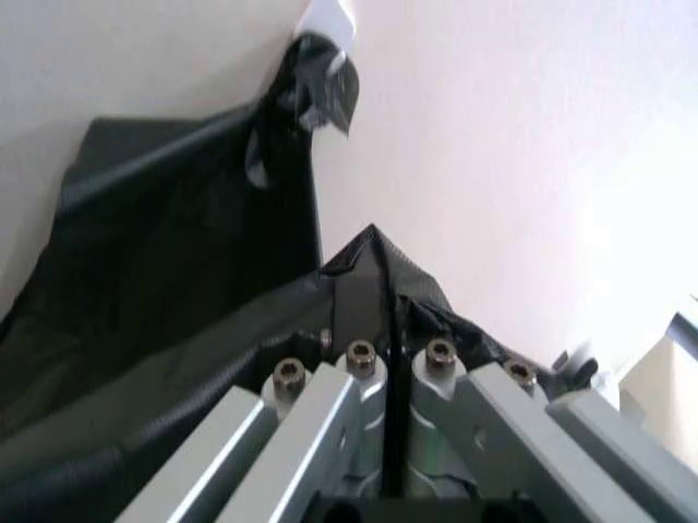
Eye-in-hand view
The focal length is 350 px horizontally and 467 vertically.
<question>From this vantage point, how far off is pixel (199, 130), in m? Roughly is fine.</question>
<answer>Pixel (199, 130) sits about 0.27 metres away.</answer>
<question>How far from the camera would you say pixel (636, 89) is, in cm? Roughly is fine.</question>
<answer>Estimated at 70 centimetres.</answer>
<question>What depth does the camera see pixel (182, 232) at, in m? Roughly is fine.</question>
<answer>0.29 metres.</answer>
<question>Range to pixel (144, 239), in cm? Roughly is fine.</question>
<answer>Maybe 27 centimetres.</answer>
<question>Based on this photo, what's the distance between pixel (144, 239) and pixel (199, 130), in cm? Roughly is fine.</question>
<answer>About 8 centimetres.</answer>
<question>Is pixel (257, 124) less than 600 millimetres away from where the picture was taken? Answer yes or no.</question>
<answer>Yes.</answer>
